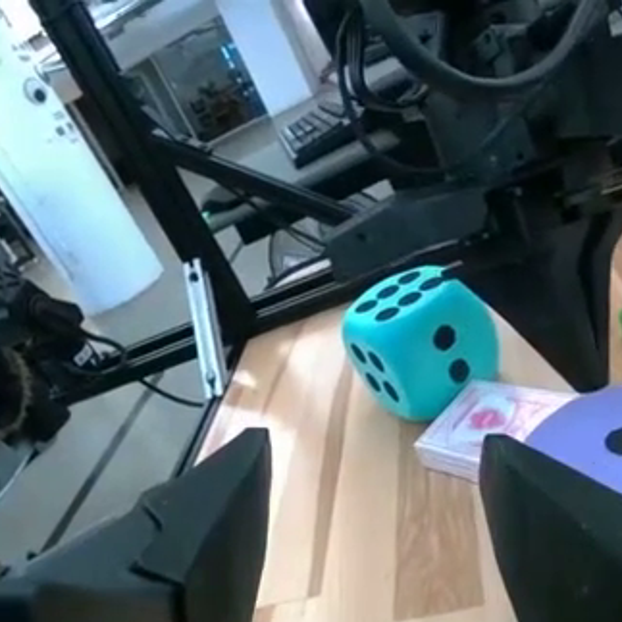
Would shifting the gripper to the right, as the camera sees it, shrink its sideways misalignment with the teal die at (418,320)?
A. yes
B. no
A
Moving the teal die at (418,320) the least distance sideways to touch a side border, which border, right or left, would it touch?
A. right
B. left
A
